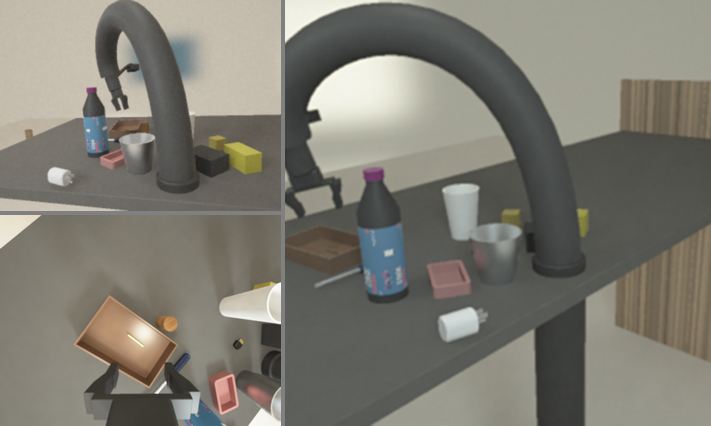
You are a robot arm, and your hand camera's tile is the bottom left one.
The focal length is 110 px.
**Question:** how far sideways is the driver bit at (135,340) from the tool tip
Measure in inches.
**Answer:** Left 0.5 in.

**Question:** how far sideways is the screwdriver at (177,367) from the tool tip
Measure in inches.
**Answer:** Right 3.2 in.

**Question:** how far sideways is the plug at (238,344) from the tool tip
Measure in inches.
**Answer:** Right 9.9 in.

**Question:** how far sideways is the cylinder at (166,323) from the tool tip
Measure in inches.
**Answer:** Right 1.9 in.

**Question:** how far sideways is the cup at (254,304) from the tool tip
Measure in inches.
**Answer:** Right 8.0 in.

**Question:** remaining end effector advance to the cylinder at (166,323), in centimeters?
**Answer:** 6.7 cm.

